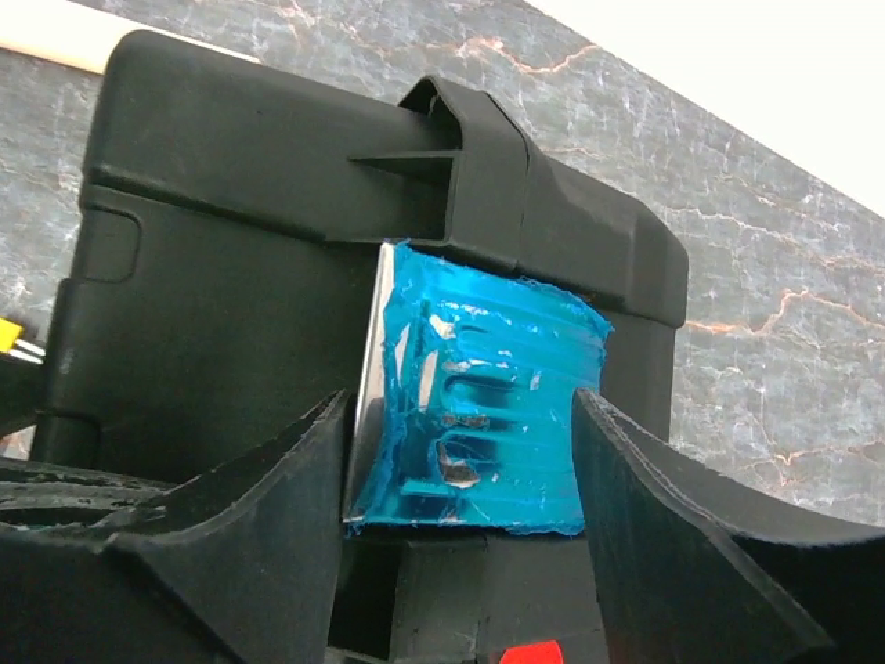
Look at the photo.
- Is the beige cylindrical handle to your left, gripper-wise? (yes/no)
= yes
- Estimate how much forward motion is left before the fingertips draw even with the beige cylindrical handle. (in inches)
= 10.4
